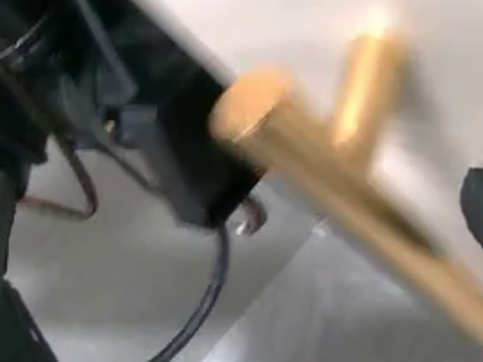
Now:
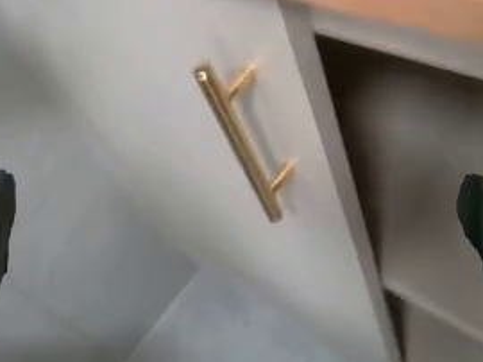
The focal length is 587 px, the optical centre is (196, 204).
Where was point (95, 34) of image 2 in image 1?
out of view
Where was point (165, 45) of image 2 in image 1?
out of view
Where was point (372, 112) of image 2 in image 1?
out of view
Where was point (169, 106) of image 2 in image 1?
out of view
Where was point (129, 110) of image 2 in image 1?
out of view
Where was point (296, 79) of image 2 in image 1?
out of view
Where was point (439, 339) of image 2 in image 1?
out of view
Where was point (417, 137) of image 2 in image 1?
out of view
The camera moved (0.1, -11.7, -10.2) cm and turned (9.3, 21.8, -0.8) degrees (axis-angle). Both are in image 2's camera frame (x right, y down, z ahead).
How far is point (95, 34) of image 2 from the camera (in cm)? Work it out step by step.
Same point in image 1: out of view, so can't triangulate
Depth ≈ 46.5 cm
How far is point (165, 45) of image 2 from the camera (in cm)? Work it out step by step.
Same point in image 1: out of view, so can't triangulate
Depth ≈ 39.9 cm
